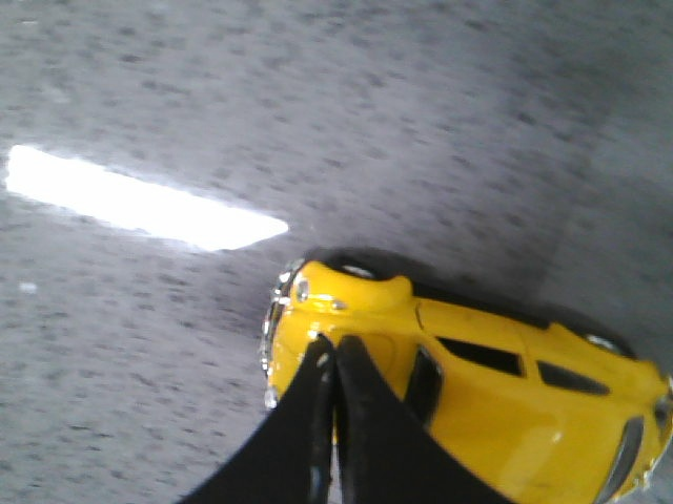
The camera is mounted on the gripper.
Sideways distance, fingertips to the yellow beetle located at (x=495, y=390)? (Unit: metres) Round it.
right 0.03 m

